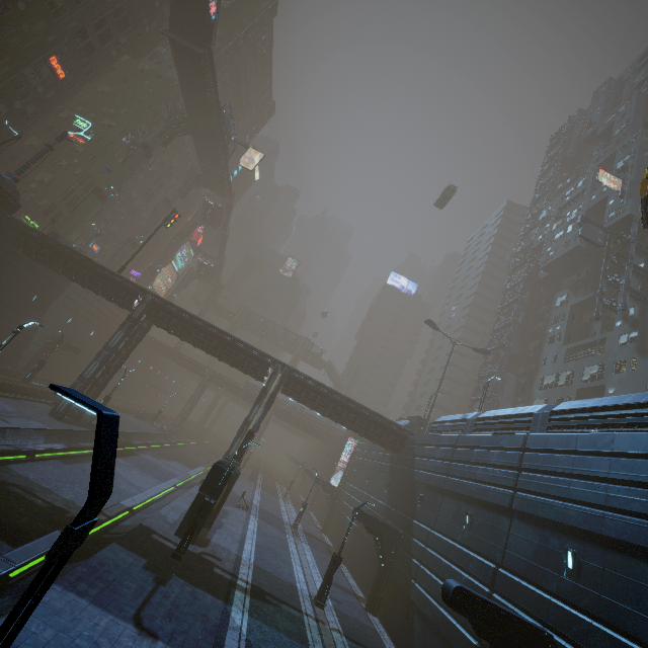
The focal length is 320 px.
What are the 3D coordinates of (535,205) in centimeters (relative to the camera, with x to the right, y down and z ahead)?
(3901, -2199, 5988)

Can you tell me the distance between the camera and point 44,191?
135 ft

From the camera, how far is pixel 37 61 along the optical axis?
3212 centimetres

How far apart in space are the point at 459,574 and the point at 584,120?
3245 inches

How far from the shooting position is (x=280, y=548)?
76.8ft

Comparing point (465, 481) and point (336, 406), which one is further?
point (336, 406)

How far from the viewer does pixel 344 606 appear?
62.1 ft

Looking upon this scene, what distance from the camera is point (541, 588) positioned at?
12000mm

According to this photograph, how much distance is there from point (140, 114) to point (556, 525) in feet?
207

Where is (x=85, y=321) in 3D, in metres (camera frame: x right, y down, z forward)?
(-31.51, -0.33, 42.81)

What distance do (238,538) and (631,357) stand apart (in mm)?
35691

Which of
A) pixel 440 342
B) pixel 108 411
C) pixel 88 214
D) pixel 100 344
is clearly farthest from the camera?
pixel 440 342

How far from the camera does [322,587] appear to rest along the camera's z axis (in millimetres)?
17219

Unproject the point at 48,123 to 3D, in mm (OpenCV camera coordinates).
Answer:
(-36298, -26441, 42625)

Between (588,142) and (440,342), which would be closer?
(588,142)

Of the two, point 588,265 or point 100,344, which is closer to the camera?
point 588,265

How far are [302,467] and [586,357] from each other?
171 ft

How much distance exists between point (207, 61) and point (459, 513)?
49.7 meters

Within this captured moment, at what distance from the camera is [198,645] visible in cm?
988

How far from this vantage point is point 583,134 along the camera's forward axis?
60250 mm

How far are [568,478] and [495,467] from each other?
455 cm

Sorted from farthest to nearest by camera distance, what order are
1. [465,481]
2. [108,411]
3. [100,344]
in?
[100,344] > [465,481] > [108,411]

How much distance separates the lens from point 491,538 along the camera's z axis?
1502 centimetres
